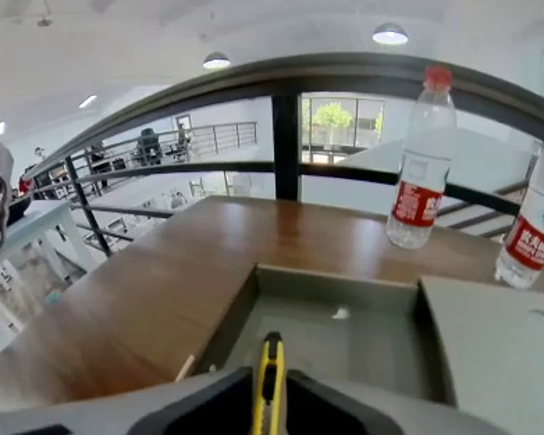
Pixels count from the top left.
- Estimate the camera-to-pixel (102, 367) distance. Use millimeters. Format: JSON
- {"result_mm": 126}
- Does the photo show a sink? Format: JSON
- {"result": false}
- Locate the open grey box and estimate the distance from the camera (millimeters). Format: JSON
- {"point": [355, 338], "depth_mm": 148}
